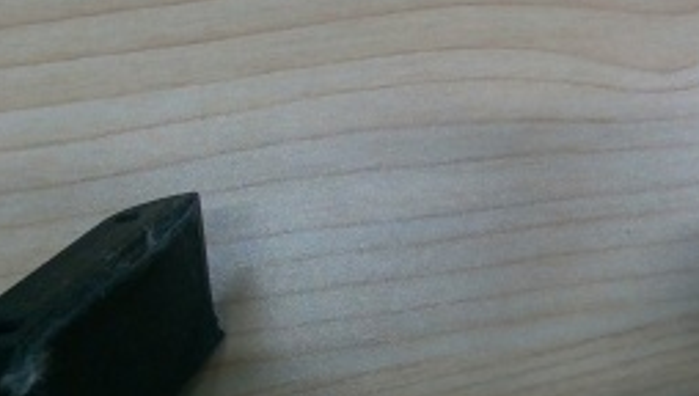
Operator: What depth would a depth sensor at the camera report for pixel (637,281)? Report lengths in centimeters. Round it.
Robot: 10 centimeters
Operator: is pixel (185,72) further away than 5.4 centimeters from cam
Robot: yes
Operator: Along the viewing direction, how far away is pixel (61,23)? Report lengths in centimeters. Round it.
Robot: 14 centimeters
